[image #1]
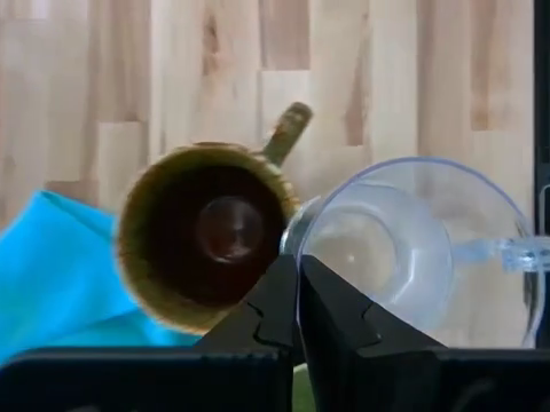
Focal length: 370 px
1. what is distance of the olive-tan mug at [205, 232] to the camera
Around 0.299 m.
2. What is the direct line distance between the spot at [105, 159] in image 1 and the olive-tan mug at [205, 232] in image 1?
I'd say 0.107 m.
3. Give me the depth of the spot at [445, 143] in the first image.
0.304 m or so.
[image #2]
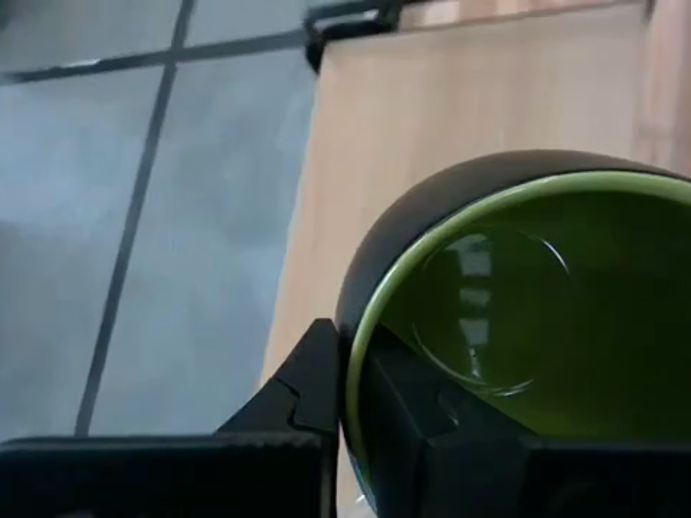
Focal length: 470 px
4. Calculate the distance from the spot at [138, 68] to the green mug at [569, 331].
roughly 2.131 m
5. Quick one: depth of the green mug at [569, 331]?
The camera is 0.150 m from the green mug at [569, 331].
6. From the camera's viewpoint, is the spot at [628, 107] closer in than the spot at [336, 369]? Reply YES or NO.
NO.
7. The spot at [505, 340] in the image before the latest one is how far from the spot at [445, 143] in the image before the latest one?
I'd say 0.169 m.
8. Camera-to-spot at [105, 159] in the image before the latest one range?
About 0.311 m.
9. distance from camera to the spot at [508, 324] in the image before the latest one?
Looks like 0.302 m.
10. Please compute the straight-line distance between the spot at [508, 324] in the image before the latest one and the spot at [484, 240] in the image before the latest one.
approx 0.181 m
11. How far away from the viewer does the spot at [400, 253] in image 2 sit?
I'd say 0.084 m.
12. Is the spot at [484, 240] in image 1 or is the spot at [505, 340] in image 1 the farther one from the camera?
The spot at [505, 340] in image 1.
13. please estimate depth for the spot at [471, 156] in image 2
I'd say 0.282 m.
